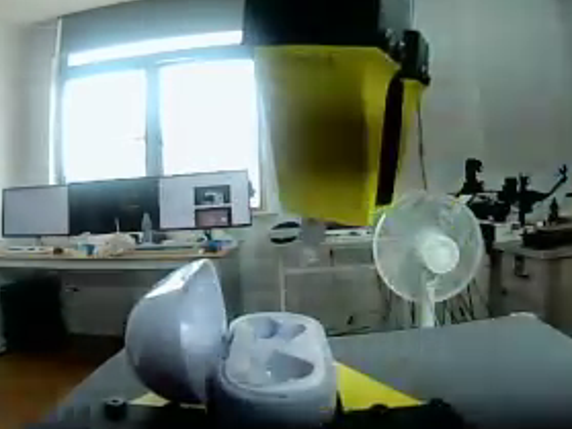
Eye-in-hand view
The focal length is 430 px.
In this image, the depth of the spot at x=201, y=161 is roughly 9.7ft.
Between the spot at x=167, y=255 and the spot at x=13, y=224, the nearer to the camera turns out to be the spot at x=167, y=255.
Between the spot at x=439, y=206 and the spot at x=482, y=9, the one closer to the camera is the spot at x=439, y=206.
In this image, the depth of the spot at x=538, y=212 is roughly 7.6ft.
